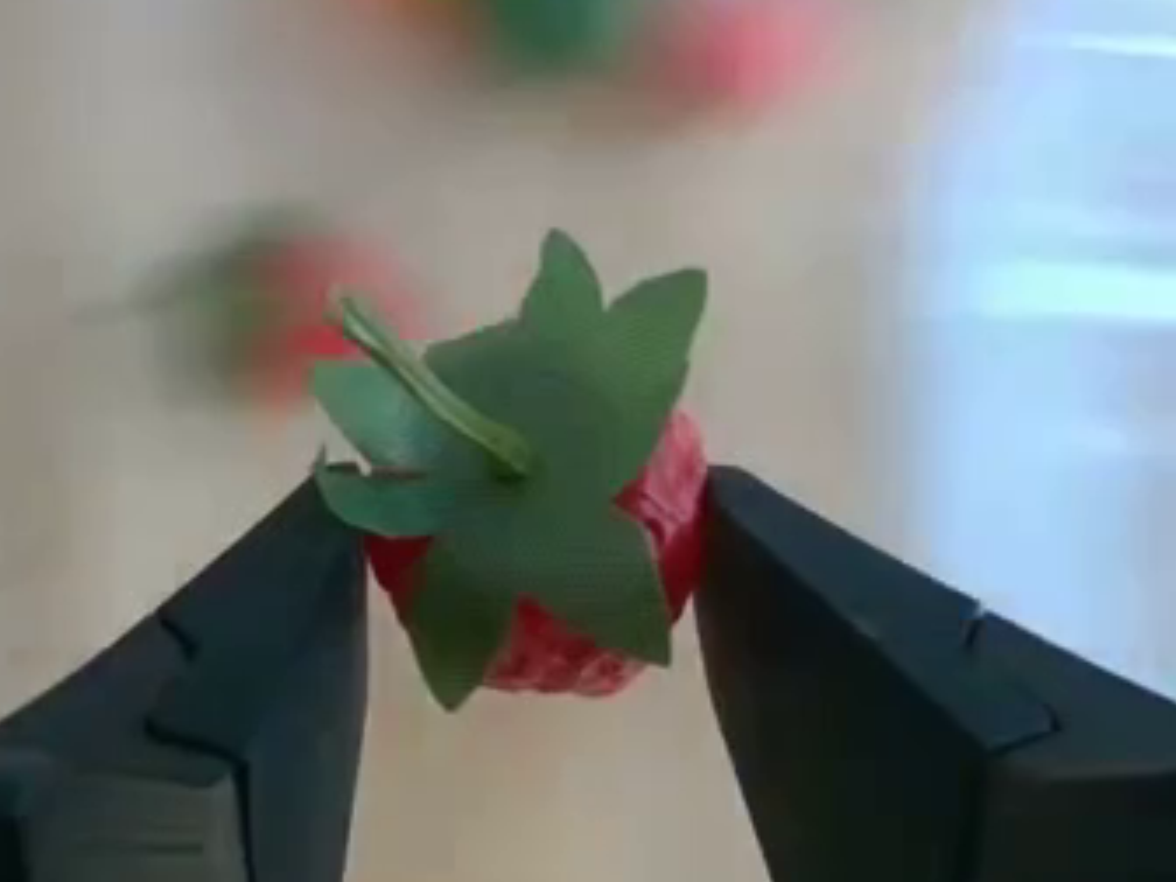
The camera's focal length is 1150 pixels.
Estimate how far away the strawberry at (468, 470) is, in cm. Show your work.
Actual size ≈ 3.3 cm
Endpoints: (320, 470), (705, 470)
Size in the image = 705 − 320 = 385 px
Distance = focal length × actual size / size in the image = 1150 × 3.3 / 385 = 9.9 cm
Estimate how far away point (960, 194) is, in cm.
25.2
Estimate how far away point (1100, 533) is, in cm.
23.9
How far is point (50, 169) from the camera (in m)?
0.232
